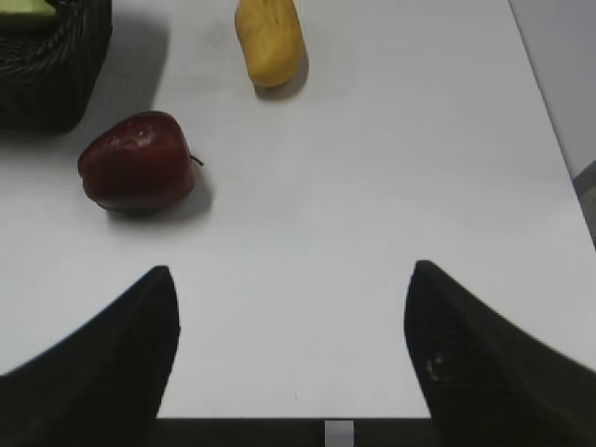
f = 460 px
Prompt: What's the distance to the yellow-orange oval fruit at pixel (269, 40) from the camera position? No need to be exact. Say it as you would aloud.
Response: thirty-nine centimetres

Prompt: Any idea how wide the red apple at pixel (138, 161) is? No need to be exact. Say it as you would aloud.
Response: eight centimetres

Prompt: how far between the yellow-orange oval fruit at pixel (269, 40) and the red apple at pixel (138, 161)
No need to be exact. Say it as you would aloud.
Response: sixteen centimetres

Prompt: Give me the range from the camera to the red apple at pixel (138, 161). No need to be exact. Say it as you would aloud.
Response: thirty-one centimetres

